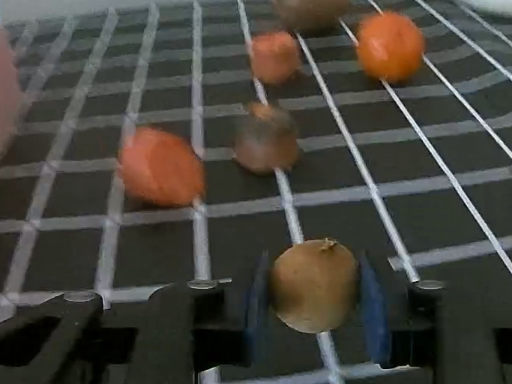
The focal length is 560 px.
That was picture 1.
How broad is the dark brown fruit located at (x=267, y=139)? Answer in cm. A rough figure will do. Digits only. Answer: 3
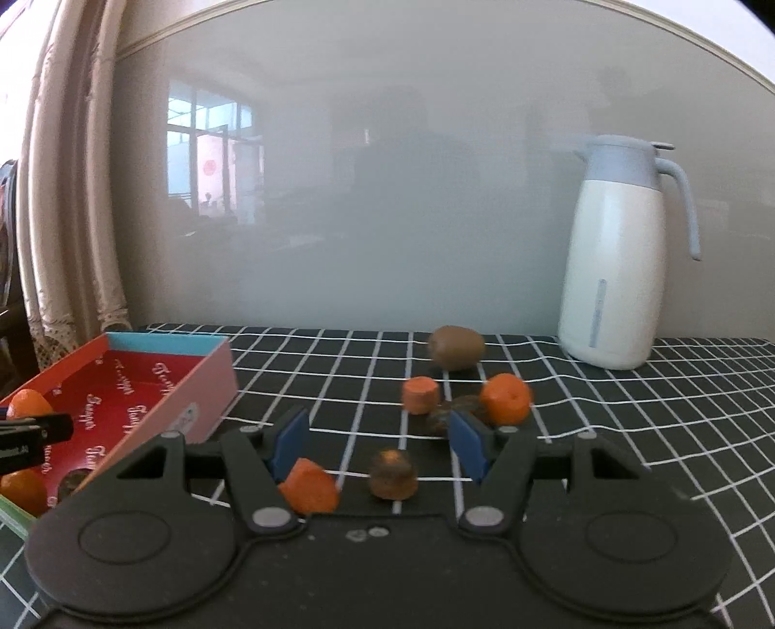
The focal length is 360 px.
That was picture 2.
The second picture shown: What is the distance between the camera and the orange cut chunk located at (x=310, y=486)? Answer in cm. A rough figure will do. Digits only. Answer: 19
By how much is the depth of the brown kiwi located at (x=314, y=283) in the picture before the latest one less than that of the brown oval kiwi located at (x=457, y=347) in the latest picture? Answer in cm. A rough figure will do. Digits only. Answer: 23
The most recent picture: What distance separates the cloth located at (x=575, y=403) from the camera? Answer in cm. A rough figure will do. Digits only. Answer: 29
